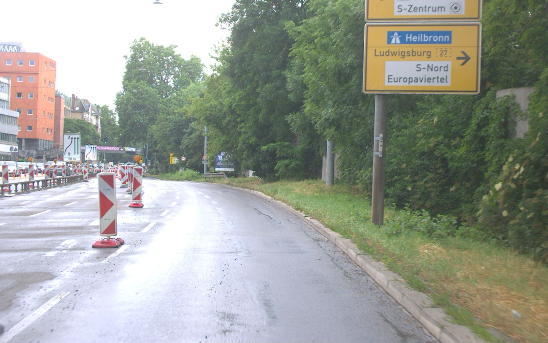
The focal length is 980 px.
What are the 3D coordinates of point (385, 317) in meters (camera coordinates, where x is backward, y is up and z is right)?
(-9.41, -1.43, 1.09)

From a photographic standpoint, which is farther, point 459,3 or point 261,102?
point 261,102

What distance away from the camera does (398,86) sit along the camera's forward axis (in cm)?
1943

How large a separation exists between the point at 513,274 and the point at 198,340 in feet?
18.3

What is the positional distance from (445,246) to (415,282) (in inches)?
172

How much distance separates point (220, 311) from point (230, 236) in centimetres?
914

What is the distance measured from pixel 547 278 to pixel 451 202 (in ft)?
40.8

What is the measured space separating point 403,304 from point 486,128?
1434cm

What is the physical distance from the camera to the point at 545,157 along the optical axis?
52.6 feet

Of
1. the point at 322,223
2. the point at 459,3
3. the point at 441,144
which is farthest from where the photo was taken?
the point at 441,144

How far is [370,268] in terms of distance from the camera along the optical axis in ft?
43.4

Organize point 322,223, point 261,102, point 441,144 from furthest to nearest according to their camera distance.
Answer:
1. point 261,102
2. point 441,144
3. point 322,223

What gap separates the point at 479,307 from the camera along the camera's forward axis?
8956 millimetres

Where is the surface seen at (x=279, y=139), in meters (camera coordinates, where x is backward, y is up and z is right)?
(-55.50, 1.62, 0.44)

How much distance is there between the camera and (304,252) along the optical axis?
1587 centimetres

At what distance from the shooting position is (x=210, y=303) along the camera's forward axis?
33.2 feet

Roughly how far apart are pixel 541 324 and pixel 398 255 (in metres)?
5.44

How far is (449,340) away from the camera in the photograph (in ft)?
26.2

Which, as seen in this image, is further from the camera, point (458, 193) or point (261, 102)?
point (261, 102)

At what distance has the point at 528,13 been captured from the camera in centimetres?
2611

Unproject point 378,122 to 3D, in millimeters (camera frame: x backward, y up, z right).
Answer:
(-29476, 1351, 3206)

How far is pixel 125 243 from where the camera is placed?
16.6 meters

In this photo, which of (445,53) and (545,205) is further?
(445,53)
